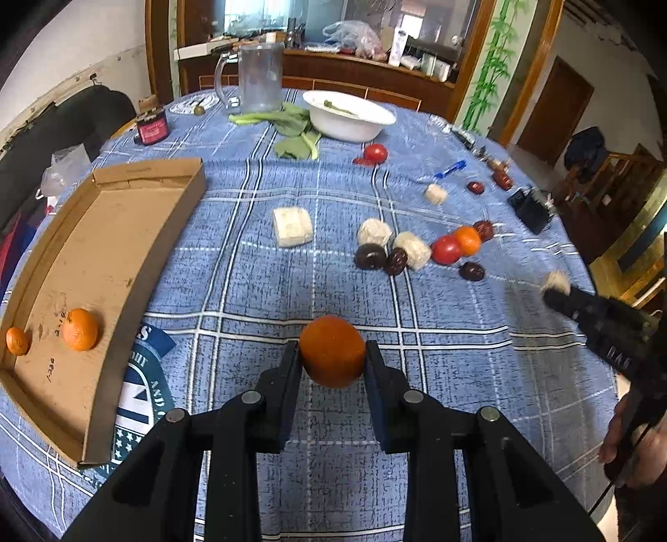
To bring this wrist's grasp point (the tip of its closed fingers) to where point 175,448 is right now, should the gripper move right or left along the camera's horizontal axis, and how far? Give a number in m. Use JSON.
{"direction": "left", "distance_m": 0.043}

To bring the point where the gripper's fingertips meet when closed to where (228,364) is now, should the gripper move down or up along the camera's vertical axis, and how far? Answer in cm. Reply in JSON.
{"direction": "down", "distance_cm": 2.3}

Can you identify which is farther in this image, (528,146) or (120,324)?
(528,146)

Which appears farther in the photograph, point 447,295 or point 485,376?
point 447,295

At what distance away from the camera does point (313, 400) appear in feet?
0.514

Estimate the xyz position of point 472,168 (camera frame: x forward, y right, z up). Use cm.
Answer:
(38.8, 25.6, 20.6)

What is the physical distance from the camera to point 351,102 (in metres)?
0.377

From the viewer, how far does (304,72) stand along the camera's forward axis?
706 millimetres

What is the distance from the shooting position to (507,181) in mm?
358

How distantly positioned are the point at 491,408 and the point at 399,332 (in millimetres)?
130

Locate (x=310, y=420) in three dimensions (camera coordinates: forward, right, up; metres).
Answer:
(0.149, -0.014, -0.091)

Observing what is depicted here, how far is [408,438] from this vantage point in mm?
64

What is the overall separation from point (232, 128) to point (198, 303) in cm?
33.0

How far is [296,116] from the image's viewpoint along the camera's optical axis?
0.370 m

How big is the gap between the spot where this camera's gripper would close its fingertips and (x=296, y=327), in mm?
60

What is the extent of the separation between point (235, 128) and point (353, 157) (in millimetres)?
210

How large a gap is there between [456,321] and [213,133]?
0.439 meters

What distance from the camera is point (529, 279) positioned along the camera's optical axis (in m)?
0.253

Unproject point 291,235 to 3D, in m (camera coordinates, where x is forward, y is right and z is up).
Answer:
(0.210, -0.034, 0.037)

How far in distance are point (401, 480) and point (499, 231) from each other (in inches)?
12.11

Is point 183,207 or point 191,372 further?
point 183,207

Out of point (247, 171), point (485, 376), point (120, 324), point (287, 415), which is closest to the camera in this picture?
point (287, 415)

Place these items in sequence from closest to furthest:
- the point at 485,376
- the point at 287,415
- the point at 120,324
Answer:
the point at 287,415 < the point at 120,324 < the point at 485,376

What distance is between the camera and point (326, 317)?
118mm

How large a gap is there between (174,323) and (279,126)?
33.9cm

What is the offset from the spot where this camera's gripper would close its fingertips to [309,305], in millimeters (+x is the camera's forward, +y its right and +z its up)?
(65, -17, 16)

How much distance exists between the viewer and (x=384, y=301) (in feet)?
0.686
